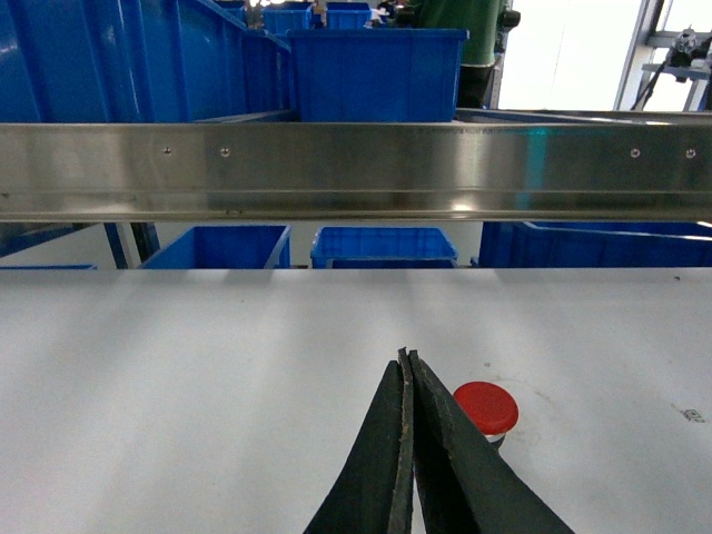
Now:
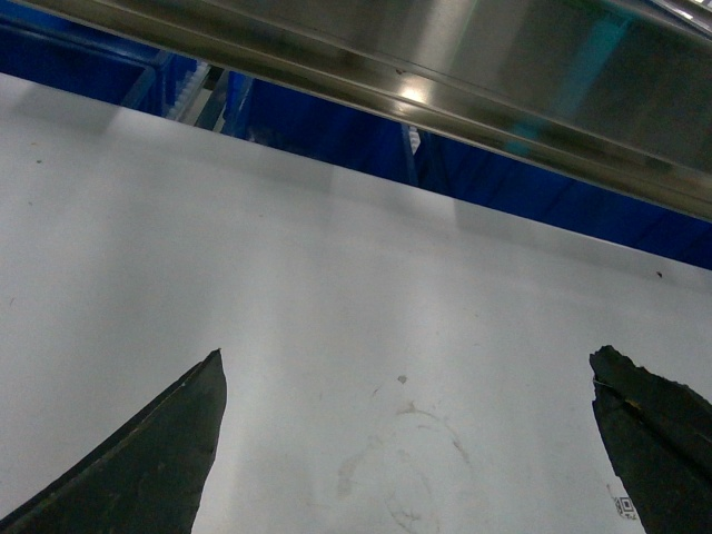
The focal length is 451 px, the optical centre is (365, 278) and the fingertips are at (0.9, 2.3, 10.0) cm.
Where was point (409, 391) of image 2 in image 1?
[494, 370]
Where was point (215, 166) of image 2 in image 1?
[334, 284]
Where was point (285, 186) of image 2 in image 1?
[379, 285]
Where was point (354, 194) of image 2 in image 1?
[423, 280]
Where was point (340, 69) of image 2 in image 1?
[395, 204]
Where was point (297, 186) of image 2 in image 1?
[386, 283]
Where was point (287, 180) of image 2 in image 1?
[379, 282]
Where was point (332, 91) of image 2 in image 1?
[393, 218]
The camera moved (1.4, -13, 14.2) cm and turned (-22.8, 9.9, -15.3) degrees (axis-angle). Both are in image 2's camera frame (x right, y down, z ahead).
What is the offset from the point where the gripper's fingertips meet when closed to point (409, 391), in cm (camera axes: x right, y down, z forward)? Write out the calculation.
In image 1: (494, 370)
Lens distortion: small
Corrected for the turn = (494, 370) rotated by (22.8, -9.9, 15.3) degrees = (408, 209)
Disparity in y = 209 - 391 = -182 px
Pixels from centre = 209 - 278 = -69 px
Depth = (focal length * move down - pixels from centre * move ahead) / disparity = (451 * (-13) - (-69) * 14.2) / (-182) = (-5863 - (-979.8)) / (-182) = -4883.2 / (-182) = 26.8 cm
Right of the camera = (x - centre x) * depth / focal length = (409 - 365) * 26.8 / 451 = 2.6 cm
Down from the camera = (y - centre y) * depth / focal length = (391 - 278) * 26.8 / 451 = 6.7 cm
Offset = (right, down, depth) - fingertips = (2.6, 6.7, 26.8) - (0.9, 2.3, 10.0) = (1.7, 4.4, 16.8) cm
If I closed now, would that point be between the fingertips? no
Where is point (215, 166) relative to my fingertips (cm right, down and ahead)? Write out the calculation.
In image 1: (334, 284)
Lens distortion: small
Corrected for the turn = (334, 284) rotated by (22.8, -9.9, 15.3) degrees = (273, 74)
Disparity in y = 74 - 166 = -92 px
Pixels from centre = 74 - 278 = -204 px
Depth = (focal length * move down - pixels from centre * move ahead) / disparity = (451 * (-13) - (-204) * 14.2) / (-92) = (-5863 - (-2896.8)) / (-92) = -2966.2 / (-92) = 32.2 cm
Right of the camera = (x - centre x) * depth / focal length = (215 - 365) * 32.2 / 451 = -10.7 cm
Down from the camera = (y - centre y) * depth / focal length = (166 - 278) * 32.2 / 451 = -8.0 cm
Offset = (right, down, depth) - fingertips = (-10.7, -8.0, 32.2) - (0.9, 2.3, 10.0) = (-11.6, -10.3, 22.2) cm
If I closed now, would that point be between the fingertips? no
